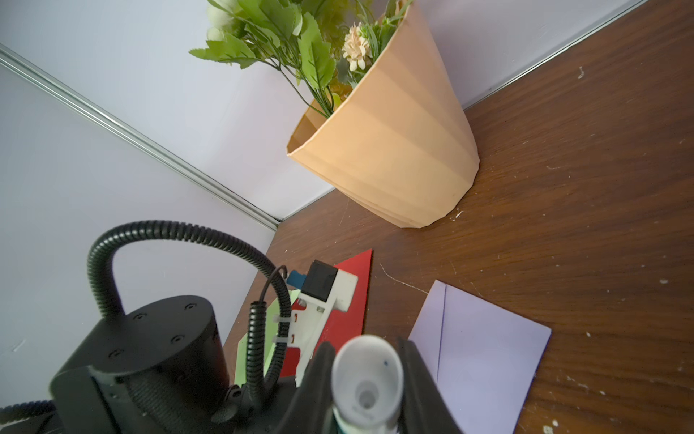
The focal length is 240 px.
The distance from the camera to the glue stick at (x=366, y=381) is 3 inches.
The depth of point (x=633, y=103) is 9 inches.
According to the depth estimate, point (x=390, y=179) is 10 inches from the camera.
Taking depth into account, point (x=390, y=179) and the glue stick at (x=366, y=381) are 8 inches apart.
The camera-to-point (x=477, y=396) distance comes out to 8 inches.
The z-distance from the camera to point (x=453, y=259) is 11 inches.
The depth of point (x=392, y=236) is 15 inches.
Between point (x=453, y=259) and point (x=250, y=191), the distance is 27 inches.
